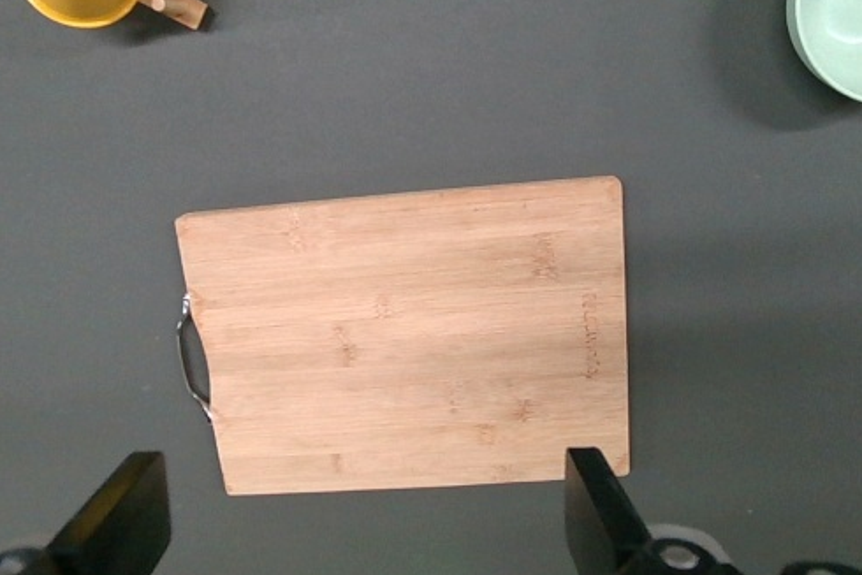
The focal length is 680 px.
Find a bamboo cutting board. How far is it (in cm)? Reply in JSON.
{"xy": [407, 333], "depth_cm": 52.4}
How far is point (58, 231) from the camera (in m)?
0.53
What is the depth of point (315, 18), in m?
0.48
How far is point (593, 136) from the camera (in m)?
0.49
